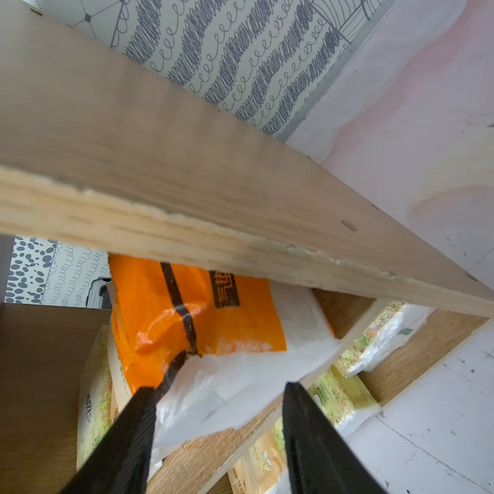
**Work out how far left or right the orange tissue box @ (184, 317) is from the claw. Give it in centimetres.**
Left 1.3 cm.

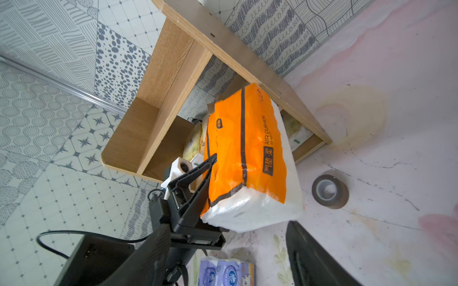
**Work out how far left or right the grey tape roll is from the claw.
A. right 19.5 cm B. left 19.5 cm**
A.

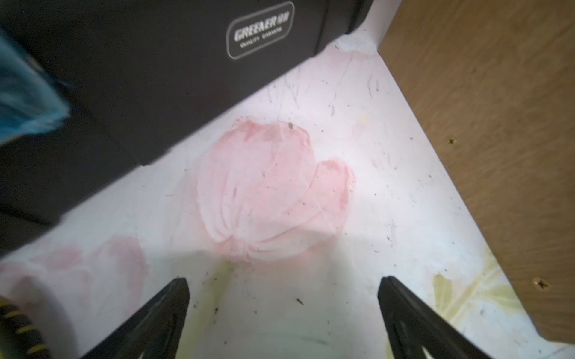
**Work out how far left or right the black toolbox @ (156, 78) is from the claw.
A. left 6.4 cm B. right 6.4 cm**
A.

